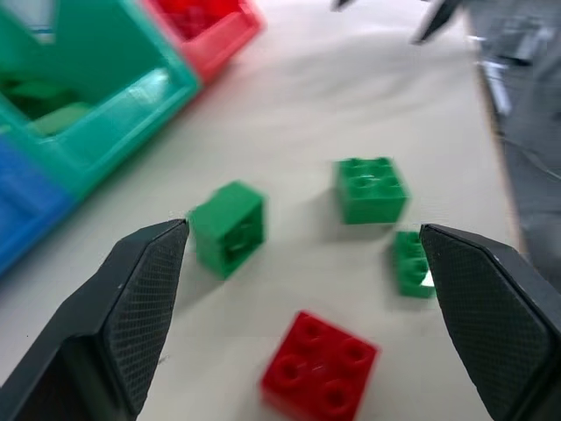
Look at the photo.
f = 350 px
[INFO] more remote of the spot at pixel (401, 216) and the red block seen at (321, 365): The spot at pixel (401, 216).
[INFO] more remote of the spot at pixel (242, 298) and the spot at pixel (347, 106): The spot at pixel (347, 106).
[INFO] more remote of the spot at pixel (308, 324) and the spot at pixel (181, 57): The spot at pixel (181, 57).
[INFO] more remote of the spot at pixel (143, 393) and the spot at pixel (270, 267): The spot at pixel (270, 267).
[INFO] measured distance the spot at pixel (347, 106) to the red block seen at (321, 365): 20.0 cm.
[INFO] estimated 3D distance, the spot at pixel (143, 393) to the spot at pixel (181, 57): 22.0 cm.
